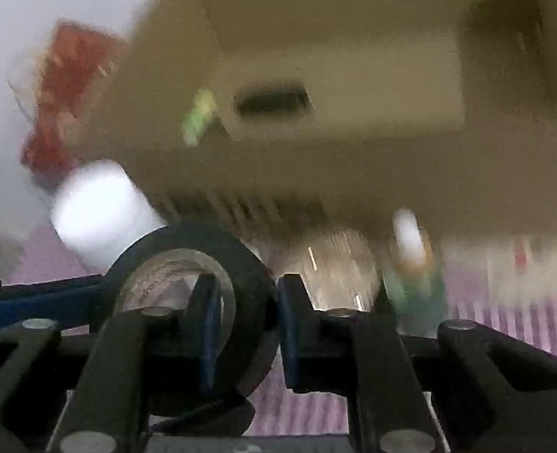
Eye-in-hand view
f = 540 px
In this picture, how far from the camera is the point at (159, 327) in centimetres?
9.8 cm or so.
Tell me: the point at (67, 6) or the point at (485, 27), which is nearer the camera?
The point at (485, 27), by the look of it.
Judging from the image, how far is the point at (485, 27) from the point at (103, 395) in centimetres?
Around 43.7 cm.
From the viewpoint of this shot, is the point at (145, 208) under 20 cm away? Write 1 for yes and 0 for no.
0
what is distance of the point at (240, 168) to the camera
Give it in centimetres.
The camera is 30.1 cm from the point at (240, 168).
Can you see whether the point at (414, 266) or the point at (103, 395) is farther from the camera?
Probably the point at (414, 266).
